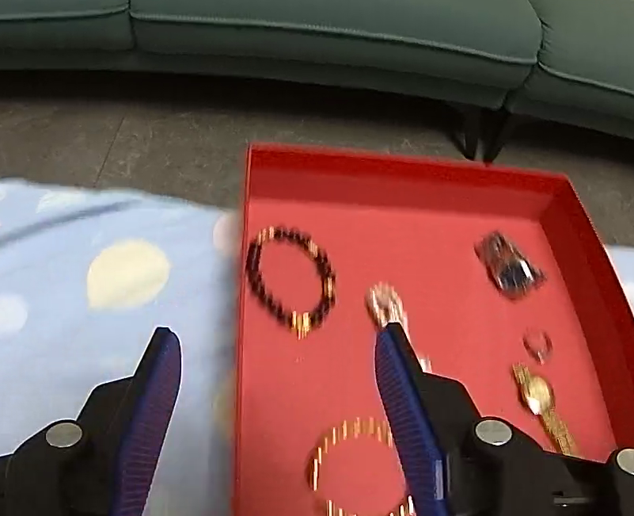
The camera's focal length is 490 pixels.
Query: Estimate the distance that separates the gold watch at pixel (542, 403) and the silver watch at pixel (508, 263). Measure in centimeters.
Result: Going straight from the gold watch at pixel (542, 403) to the silver watch at pixel (508, 263) covers 9.8 cm.
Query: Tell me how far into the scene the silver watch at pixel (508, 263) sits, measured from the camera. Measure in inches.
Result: In camera coordinates, the silver watch at pixel (508, 263) has a depth of 12.5 in.
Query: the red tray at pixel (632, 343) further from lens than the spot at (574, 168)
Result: No.
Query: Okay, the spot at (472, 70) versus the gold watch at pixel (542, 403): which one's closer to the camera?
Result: The spot at (472, 70) and the gold watch at pixel (542, 403) differ in depth, and the closer of them is the gold watch at pixel (542, 403).
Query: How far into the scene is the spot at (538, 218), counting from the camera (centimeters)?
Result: The spot at (538, 218) lies at roughly 36.5 cm from the camera.
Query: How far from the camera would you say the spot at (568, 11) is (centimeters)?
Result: From the viewpoint of this photo, the spot at (568, 11) is 76.2 cm away.
